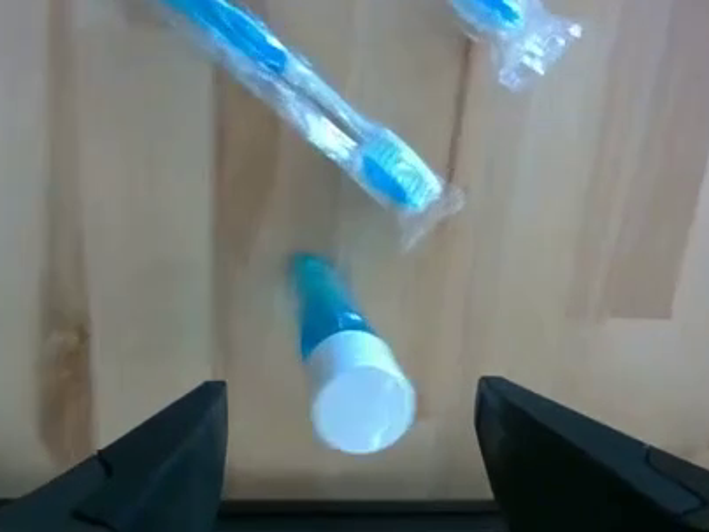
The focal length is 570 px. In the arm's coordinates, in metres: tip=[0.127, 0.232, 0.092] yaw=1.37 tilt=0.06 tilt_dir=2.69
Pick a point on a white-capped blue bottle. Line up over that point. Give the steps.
White-capped blue bottle: pixel (360, 388)
Where the gripper would land: (358, 375)
Offset right in the picture ≈ 0.001 m
Offset up in the picture ≈ -0.003 m
Picture right, in the arm's axes = (cos(yaw), sin(yaw)) = (cos(1.37), sin(1.37)) = (0.199, 0.980)
Picture up, in the arm's axes = (-sin(yaw), cos(yaw)) = (-0.980, 0.199)
Move = offset right * picture right + offset up * picture up = 0.001 * (0.199, 0.980) + (-0.003) * (-0.980, 0.199) = (0.003, 0.000) m
Target = tip + move = (0.127, 0.232) + (0.003, 0.000) = (0.130, 0.232) m
Distance to move = sqrt(0.003^2 + 0.000^2) = 0.003 m
Lined up already (within 0.02 m)? 0.003 < 0.02, so yes
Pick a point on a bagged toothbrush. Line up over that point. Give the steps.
Bagged toothbrush: pixel (529, 35)
Where the gripper would land: (358, 375)
Offset right in the picture ≈ 0.061 m
Offset up in the picture ≈ 0.081 m
Picture right, in the arm's axes = (cos(yaw), sin(yaw)) = (cos(1.37), sin(1.37)) = (0.199, 0.980)
Picture up, in the arm's axes = (-sin(yaw), cos(yaw)) = (-0.980, 0.199)
Move = offset right * picture right + offset up * picture up = 0.061 * (0.199, 0.980) + 0.081 * (-0.980, 0.199) = (-0.067, 0.076) m
Target = tip + move = (0.127, 0.232) + (-0.067, 0.076) = (0.060, 0.308) m
Distance to move = sqrt((-0.067)^2 + 0.076^2) = 0.101 m
Lined up already (within 0.02 m)? 0.101 >= 0.02, so no
